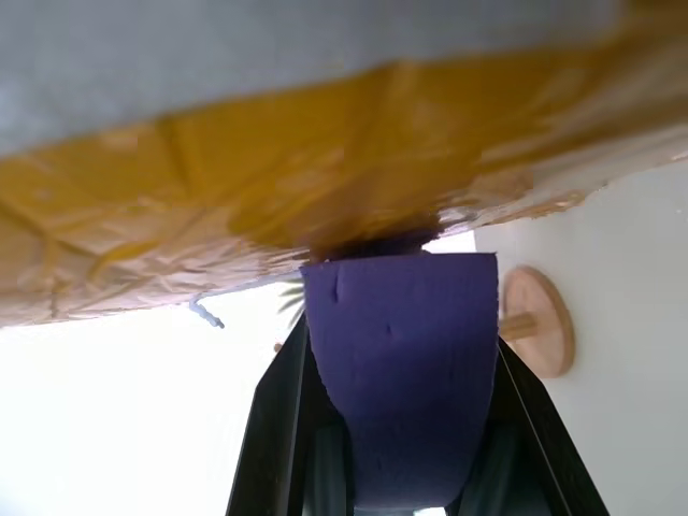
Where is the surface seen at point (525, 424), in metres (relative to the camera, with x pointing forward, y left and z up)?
(0.061, -0.026, -0.024)

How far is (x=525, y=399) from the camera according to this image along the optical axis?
6.3 cm

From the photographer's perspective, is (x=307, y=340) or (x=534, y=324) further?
(x=534, y=324)

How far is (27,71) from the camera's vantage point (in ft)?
0.13

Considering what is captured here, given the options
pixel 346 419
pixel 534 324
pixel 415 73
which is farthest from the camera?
pixel 534 324

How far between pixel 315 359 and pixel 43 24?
0.05 metres

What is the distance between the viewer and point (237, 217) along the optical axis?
0.202ft

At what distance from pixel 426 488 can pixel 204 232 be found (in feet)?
0.17

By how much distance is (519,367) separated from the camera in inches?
2.67

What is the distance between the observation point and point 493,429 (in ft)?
0.20

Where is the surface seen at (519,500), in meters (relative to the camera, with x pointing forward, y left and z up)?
(0.060, -0.025, -0.034)

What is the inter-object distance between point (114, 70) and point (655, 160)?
0.09 m

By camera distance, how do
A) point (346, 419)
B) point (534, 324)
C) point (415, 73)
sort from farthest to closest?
point (534, 324) > point (346, 419) > point (415, 73)

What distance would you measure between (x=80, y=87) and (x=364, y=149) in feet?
0.10

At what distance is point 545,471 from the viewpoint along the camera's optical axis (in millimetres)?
57

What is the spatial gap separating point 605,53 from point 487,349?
1.52 inches

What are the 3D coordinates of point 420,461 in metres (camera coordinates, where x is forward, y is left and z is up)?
(0.063, -0.011, -0.030)

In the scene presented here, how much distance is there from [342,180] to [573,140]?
0.117 feet

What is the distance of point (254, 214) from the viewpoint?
0.06m

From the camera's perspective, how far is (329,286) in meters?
0.06

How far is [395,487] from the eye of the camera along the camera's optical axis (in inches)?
2.54

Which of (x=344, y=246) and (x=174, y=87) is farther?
(x=344, y=246)

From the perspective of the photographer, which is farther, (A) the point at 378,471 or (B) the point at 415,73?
(A) the point at 378,471
